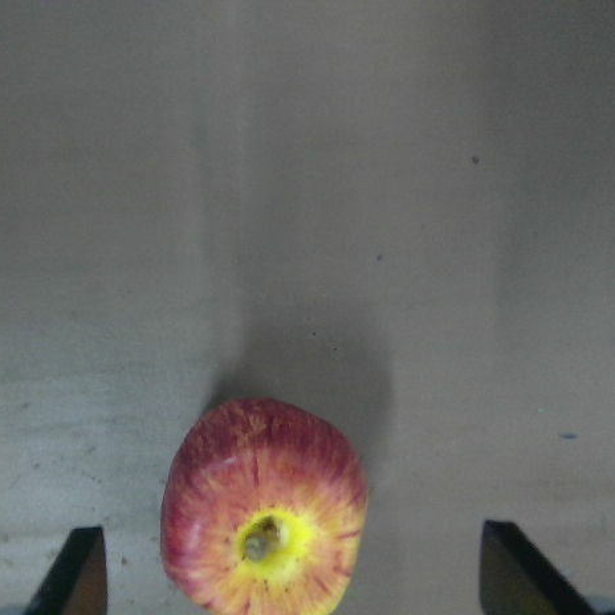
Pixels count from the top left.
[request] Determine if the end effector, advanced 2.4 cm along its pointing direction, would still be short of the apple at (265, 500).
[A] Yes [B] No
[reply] [B] No
